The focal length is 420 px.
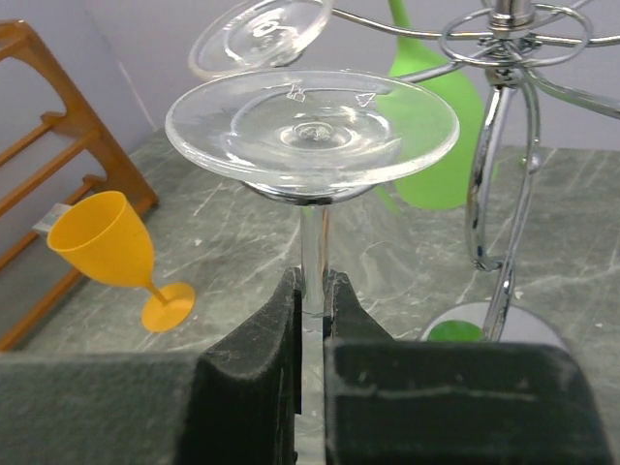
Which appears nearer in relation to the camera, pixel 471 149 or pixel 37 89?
pixel 471 149

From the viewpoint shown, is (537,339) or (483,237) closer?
(483,237)

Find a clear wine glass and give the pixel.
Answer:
[312,126]

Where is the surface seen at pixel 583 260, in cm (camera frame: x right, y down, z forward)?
(29.5, 3.0, 43.2)

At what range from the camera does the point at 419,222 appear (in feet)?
1.758

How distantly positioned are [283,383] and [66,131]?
2.259 ft

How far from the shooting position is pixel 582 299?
1.323ft

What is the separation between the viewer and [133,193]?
2.312 ft

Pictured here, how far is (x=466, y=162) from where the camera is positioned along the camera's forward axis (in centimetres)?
28.9

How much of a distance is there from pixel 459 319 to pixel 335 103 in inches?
13.54

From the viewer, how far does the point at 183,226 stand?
2.194 feet

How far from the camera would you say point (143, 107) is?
0.926 meters

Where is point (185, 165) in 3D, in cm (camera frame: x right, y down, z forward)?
(-23.0, -12.5, 79.6)

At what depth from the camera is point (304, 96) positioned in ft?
0.406

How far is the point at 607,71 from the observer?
466 mm

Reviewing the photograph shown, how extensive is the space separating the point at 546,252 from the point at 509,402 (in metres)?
0.489

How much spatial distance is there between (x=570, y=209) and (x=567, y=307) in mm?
139

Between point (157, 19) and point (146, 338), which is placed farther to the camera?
point (157, 19)
